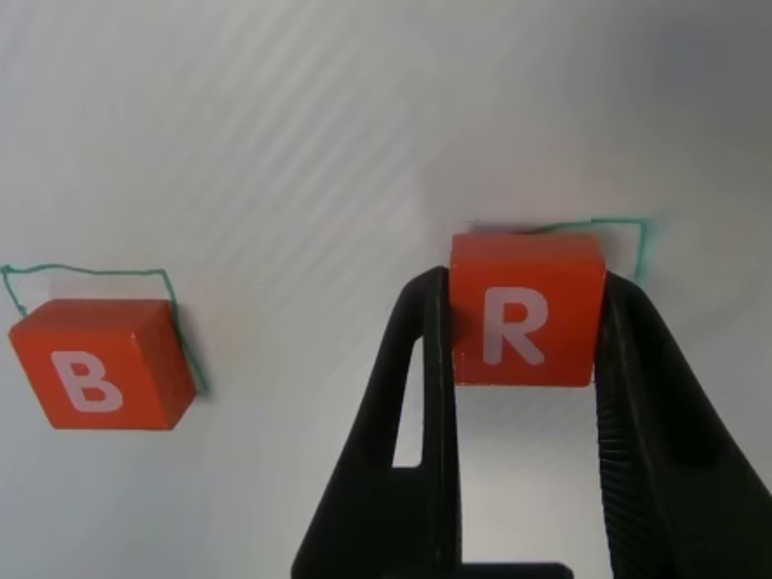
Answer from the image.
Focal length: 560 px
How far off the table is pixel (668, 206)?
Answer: It's 0.000 metres up.
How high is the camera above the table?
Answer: It's 0.117 metres up.
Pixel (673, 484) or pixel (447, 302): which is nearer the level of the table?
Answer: It's pixel (447, 302).
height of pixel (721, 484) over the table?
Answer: Its height is 0.063 metres.
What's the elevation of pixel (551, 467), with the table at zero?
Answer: It's 0.000 metres up.
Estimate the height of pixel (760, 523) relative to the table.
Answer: It's 0.069 metres up.
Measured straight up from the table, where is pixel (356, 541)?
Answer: Its height is 0.071 metres.
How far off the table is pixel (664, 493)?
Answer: It's 0.065 metres up.
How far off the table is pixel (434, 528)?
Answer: It's 0.069 metres up.
